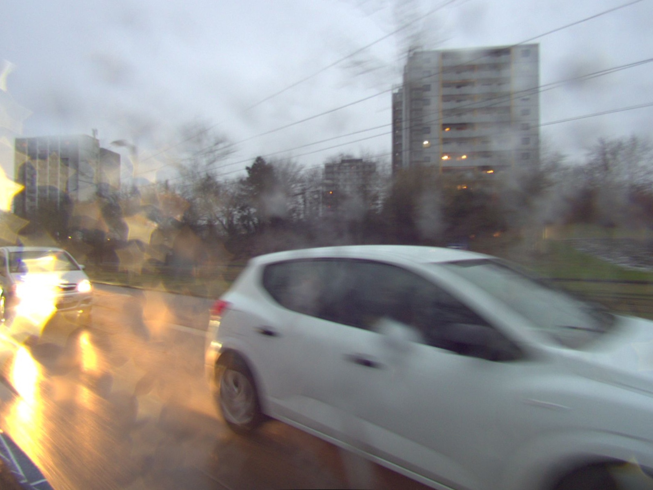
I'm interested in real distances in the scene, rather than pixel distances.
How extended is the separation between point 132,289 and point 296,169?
3285cm

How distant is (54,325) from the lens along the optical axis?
30.9 ft

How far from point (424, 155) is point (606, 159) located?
7125 cm

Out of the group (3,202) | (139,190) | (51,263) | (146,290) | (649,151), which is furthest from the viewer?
(649,151)

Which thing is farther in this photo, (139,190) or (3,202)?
(139,190)

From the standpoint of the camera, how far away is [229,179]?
14.5 metres

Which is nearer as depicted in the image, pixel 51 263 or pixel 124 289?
pixel 51 263

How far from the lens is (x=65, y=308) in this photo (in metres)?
9.61

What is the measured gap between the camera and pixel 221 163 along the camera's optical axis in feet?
47.2

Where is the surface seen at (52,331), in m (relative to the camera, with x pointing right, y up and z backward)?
(-6.34, -1.94, -9.47)

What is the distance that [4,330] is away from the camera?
895cm

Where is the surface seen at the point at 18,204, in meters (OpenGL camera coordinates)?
(-26.08, 3.36, -34.65)

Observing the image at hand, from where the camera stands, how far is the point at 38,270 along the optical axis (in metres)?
9.42

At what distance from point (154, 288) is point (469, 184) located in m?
38.2

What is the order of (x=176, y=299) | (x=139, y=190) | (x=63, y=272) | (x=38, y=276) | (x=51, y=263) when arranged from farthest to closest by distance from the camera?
1. (x=139, y=190)
2. (x=176, y=299)
3. (x=51, y=263)
4. (x=63, y=272)
5. (x=38, y=276)

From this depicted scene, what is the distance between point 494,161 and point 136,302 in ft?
261

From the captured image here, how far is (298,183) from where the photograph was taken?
47910mm

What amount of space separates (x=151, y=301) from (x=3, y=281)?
3776mm

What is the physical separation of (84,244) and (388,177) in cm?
7533

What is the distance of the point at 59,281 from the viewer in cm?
963

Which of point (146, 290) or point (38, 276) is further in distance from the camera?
point (146, 290)

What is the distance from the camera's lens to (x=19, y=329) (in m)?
9.19

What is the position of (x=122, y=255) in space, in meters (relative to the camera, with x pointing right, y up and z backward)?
(-37.31, -1.83, -74.72)
